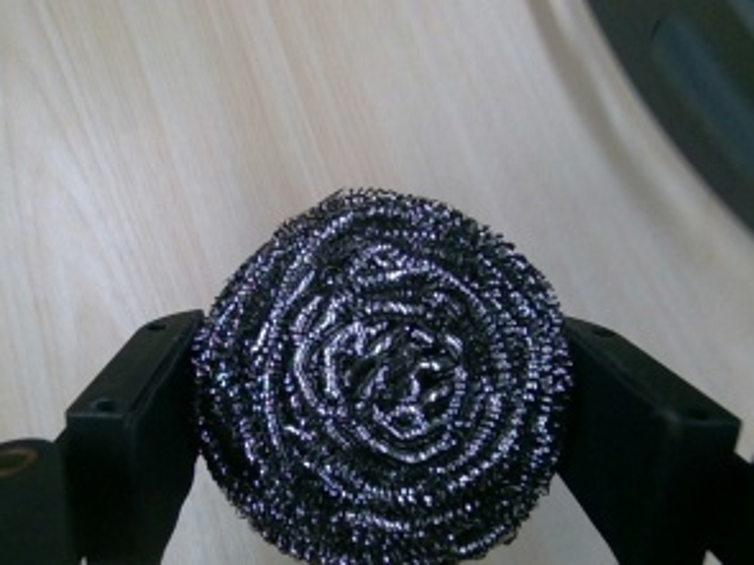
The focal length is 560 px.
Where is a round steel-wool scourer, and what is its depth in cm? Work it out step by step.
Pixel: (382, 351)
Edges: (278, 548), (488, 233)
Size in the image = √((488 - 278)² + (548 - 233)²) = 379 px
True size ≈ 4.8 cm
Distance from the camera = focal length × true size / size in the image = 560 × 4.8 / 379 = 7.1 cm
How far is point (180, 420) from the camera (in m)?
0.080
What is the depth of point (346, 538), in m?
0.068
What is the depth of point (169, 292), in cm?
15.5
